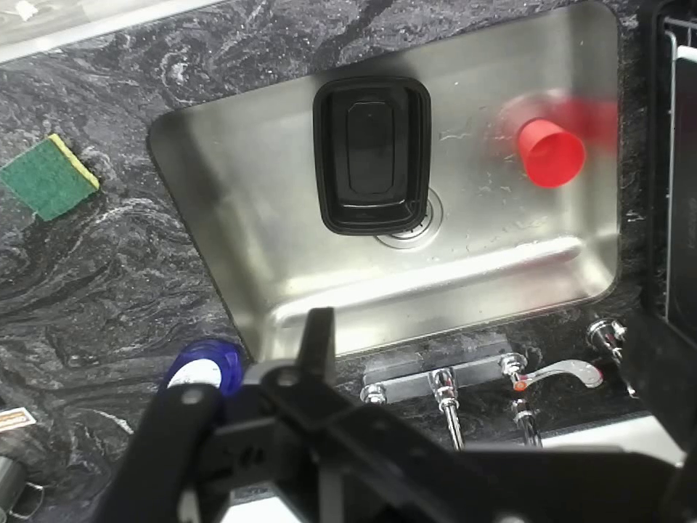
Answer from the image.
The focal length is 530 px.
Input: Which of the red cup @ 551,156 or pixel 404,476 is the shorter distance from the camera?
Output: pixel 404,476
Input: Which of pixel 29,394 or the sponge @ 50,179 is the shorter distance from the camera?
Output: sponge @ 50,179
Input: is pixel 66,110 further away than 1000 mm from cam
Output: No.
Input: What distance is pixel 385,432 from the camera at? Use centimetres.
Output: 9.0
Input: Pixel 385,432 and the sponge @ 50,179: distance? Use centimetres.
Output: 64.9
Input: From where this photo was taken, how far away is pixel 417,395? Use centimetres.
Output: 81.2
